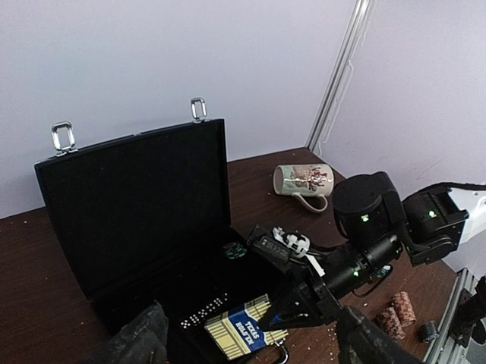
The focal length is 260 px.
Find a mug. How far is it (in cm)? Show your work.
Location: (299, 181)
Edge pixels: (303, 164), (303, 205)
Apparent span = 205 - 164 = 41 px
Real span ≈ 10.4 cm
Depth = focal length × real span / apparent span = 260 × 10.4 / 41 = 66.0 cm
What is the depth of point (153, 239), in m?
0.38
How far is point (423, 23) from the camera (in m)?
0.52
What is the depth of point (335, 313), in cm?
24.5
